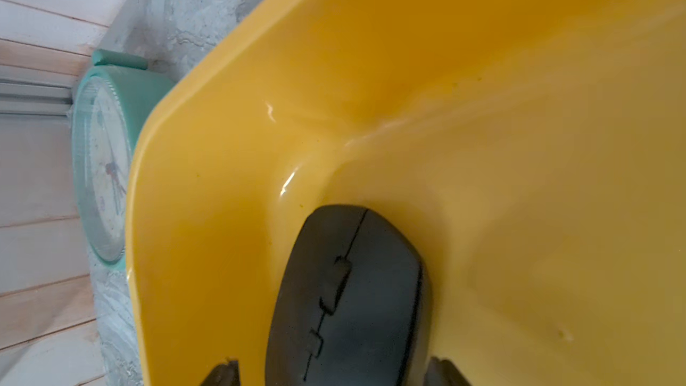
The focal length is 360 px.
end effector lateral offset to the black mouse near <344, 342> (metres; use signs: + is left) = -0.003
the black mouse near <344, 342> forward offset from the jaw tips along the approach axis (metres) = 0.014
